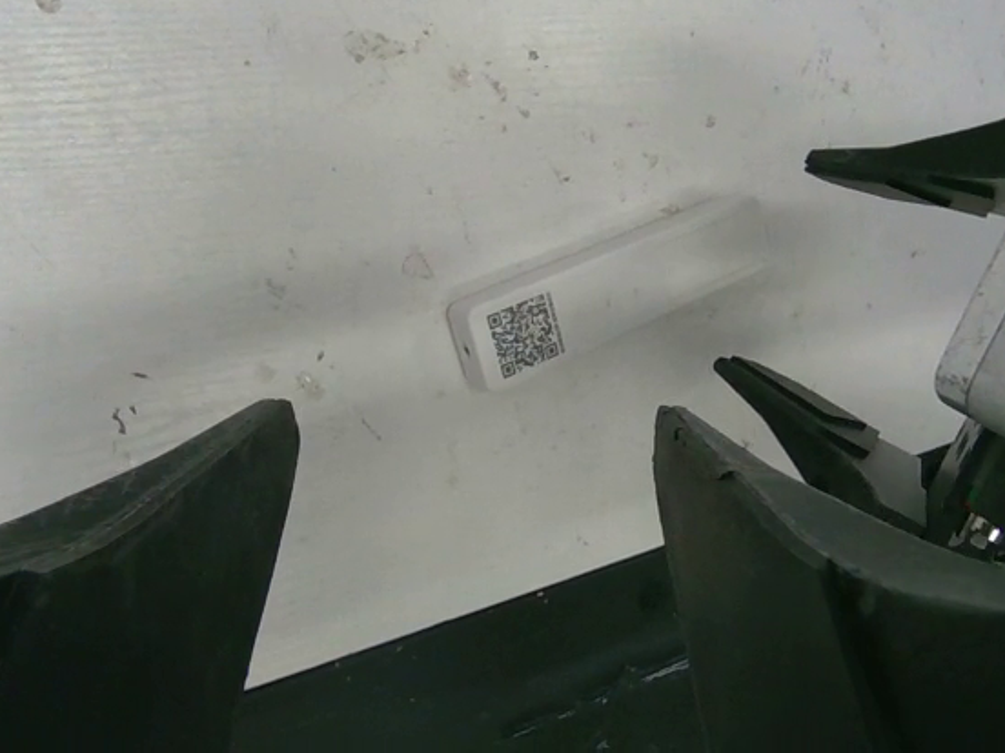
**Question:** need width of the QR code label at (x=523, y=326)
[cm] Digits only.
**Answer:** 2.7

